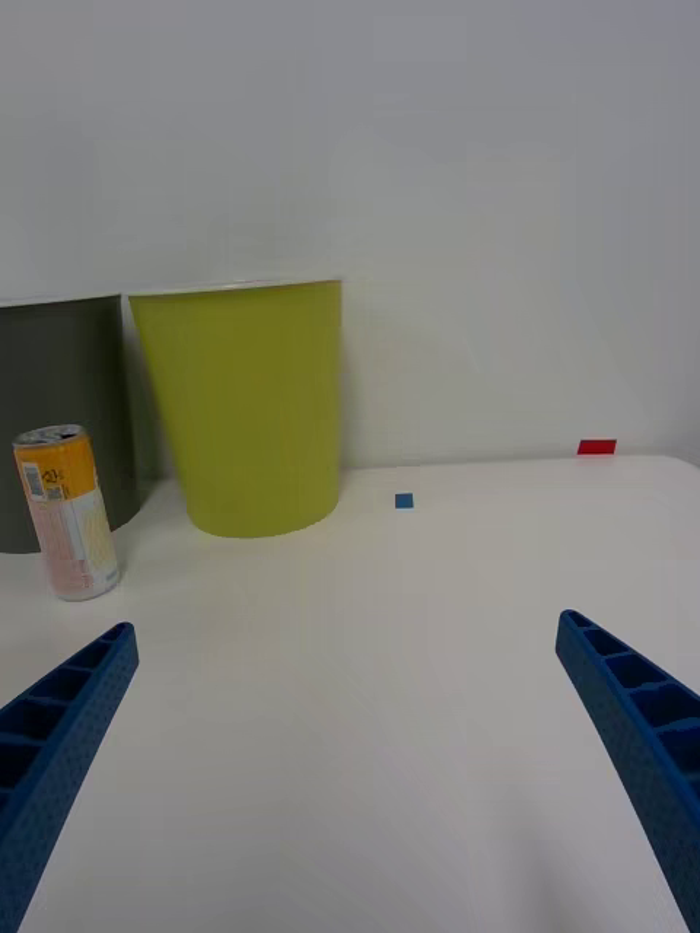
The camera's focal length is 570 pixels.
[INFO] the can at [59, 477] camera distance: 0.42 m.
[INFO] the can at [59, 477] max extent: 0.14 m.
